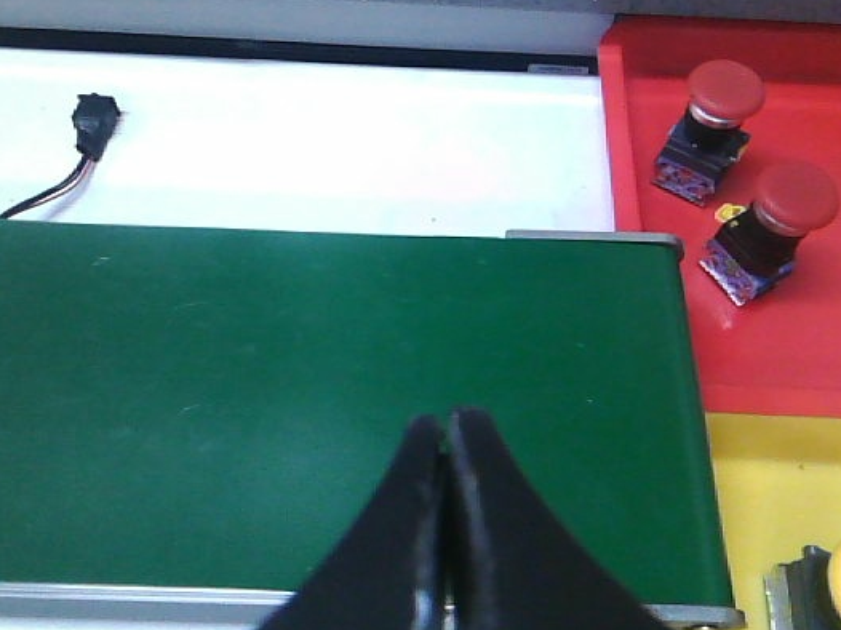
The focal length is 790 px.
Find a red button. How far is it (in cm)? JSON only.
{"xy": [728, 90], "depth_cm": 38.5}
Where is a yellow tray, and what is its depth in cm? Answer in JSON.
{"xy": [800, 478], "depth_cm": 36.1}
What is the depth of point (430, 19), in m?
0.474
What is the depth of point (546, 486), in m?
0.289
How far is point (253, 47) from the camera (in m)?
0.497
